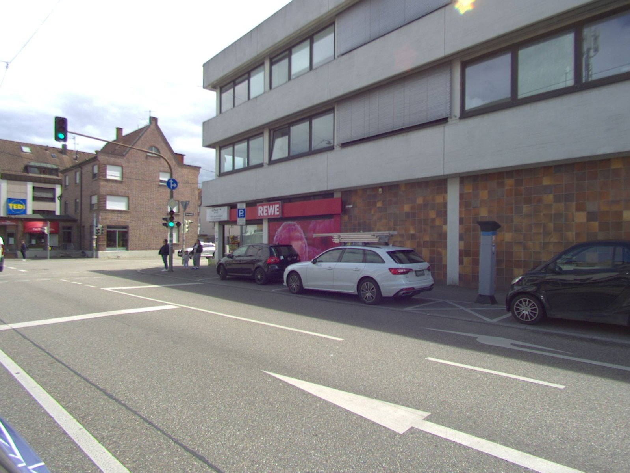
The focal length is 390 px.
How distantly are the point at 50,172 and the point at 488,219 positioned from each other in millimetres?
63754

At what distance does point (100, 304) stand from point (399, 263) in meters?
7.13

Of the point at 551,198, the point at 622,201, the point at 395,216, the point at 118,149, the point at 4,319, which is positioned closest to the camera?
the point at 4,319

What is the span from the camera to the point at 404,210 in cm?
1394

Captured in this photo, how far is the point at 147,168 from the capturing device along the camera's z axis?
136ft

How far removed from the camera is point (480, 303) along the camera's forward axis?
9237 mm

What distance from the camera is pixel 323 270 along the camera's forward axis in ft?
35.4

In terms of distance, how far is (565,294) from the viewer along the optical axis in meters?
6.90

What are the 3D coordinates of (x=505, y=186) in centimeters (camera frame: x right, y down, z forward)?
(553, -141, 1137)

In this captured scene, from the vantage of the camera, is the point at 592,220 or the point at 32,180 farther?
the point at 32,180

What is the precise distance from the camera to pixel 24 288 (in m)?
12.8

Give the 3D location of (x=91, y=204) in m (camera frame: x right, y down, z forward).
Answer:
(-22.64, -3.15, 39.96)

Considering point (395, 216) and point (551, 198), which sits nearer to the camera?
point (551, 198)

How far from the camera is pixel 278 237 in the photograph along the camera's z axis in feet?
64.2

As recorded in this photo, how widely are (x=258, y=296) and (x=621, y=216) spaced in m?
9.38

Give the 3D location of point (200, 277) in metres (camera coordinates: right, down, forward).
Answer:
(-4.96, 1.73, 17.00)

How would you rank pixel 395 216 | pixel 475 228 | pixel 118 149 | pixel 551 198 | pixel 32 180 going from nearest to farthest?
pixel 551 198, pixel 475 228, pixel 395 216, pixel 118 149, pixel 32 180

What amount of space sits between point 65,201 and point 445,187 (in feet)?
154

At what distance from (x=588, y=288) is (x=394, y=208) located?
808cm

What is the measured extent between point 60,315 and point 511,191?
1161 cm

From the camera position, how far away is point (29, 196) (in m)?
52.4

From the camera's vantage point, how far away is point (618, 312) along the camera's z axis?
6.30m

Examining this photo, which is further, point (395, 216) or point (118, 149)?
point (118, 149)
